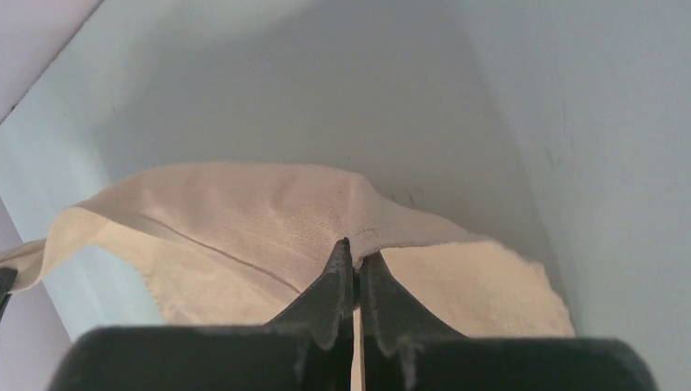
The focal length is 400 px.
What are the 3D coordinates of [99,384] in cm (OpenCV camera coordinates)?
(-1.9, 1.5, 3.1)

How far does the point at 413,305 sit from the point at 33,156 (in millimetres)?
715

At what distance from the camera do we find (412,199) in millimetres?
268

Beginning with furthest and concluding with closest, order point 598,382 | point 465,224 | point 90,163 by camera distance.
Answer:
point 90,163, point 465,224, point 598,382

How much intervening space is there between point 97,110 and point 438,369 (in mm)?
533

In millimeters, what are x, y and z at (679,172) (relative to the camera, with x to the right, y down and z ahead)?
(159, -11, 182)

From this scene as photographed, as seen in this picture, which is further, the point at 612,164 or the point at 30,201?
the point at 30,201

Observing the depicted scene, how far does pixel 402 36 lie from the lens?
238 millimetres

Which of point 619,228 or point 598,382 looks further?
point 619,228

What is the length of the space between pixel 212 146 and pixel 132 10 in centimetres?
14.6

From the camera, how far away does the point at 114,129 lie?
0.456 metres

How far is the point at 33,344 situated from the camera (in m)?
0.813

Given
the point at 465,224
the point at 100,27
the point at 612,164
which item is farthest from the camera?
the point at 100,27

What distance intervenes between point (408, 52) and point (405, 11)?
0.023m

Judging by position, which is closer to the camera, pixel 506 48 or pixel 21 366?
pixel 506 48

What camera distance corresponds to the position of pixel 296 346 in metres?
0.033

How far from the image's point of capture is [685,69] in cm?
17.0

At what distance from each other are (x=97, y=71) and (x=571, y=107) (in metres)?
0.458

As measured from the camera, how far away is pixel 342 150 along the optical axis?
0.289 m

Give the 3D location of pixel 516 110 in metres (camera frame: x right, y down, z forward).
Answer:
(0.094, -0.047, 0.215)

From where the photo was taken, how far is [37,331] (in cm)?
82.0

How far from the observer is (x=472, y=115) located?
0.229 m

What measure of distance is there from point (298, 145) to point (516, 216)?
0.166 meters
